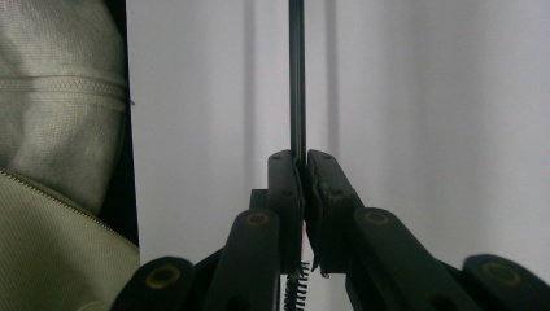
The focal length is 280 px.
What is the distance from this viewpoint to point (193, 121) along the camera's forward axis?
0.174 m

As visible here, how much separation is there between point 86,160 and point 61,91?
0.185 ft

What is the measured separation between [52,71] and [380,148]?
0.787ft

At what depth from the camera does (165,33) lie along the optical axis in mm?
170

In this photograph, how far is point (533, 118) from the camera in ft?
0.506

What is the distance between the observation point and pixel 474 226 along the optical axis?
0.163m

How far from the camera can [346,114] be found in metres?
0.164

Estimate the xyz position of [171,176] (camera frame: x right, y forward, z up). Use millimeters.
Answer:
(-65, 179, -14)

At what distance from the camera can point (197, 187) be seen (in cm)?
17.8

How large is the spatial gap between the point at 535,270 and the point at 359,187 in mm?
110

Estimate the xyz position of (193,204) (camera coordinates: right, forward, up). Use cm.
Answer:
(-5.1, 17.9, -3.1)

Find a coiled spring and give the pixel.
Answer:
(293, 292)

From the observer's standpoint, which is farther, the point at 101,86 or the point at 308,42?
the point at 101,86

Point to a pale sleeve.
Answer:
(62, 128)

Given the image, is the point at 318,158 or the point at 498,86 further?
the point at 498,86

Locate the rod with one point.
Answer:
(297,78)

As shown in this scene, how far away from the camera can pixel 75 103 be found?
0.702 ft

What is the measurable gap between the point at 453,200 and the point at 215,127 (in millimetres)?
146

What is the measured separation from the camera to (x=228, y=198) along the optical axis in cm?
17.6
